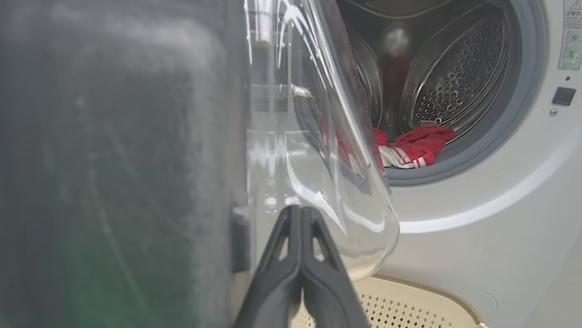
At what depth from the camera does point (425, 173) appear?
500 millimetres

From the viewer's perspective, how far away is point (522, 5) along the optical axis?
1.252 feet

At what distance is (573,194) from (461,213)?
14.3 centimetres

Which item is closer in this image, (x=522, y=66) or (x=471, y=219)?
(x=522, y=66)

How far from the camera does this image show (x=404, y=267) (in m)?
0.56

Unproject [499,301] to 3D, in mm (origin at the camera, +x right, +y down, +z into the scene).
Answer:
(346, 227, 544)

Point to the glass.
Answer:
(330, 163)

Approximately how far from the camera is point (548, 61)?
406 millimetres

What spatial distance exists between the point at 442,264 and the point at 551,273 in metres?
0.16

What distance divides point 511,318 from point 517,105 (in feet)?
1.21

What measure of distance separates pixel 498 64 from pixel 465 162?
0.444 ft

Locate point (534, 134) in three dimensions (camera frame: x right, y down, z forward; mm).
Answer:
(323, -39, 443)

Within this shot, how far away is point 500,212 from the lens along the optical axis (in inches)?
18.79

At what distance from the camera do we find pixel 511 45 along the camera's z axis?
41.4 cm

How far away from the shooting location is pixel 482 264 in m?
0.52

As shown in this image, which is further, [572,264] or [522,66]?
[572,264]

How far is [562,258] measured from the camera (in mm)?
486

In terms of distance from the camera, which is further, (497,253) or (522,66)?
(497,253)
